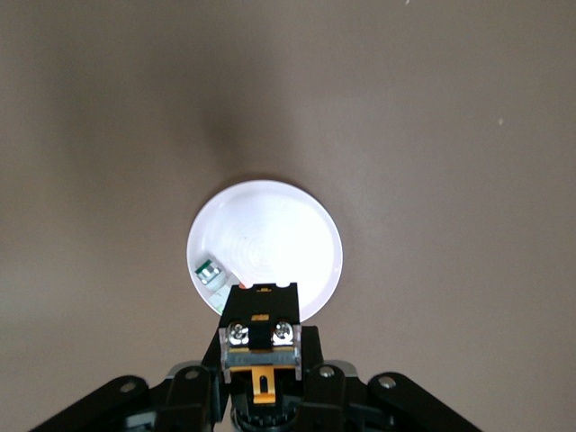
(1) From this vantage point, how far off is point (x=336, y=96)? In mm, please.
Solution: Its depth is about 388 mm.
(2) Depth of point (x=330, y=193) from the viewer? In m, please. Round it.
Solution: It's about 0.41 m away.
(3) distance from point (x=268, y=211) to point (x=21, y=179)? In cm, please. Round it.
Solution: Close to 30 cm.
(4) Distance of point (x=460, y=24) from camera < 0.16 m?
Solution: nope
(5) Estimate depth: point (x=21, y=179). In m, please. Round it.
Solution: About 0.42 m.
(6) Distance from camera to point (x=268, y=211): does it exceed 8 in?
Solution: yep
